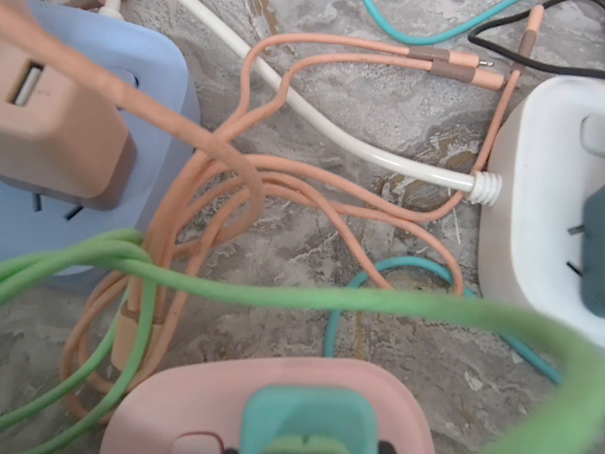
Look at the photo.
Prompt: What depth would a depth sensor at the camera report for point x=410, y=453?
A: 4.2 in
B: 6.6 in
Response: A

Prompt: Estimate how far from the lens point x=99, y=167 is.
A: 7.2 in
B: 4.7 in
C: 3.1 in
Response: B

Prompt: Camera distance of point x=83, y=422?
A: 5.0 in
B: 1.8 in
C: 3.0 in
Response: A

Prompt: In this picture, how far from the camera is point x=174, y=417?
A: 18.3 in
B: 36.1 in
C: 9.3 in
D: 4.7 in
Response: D

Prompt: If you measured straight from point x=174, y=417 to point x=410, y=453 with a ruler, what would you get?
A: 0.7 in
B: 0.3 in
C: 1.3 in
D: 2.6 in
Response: D

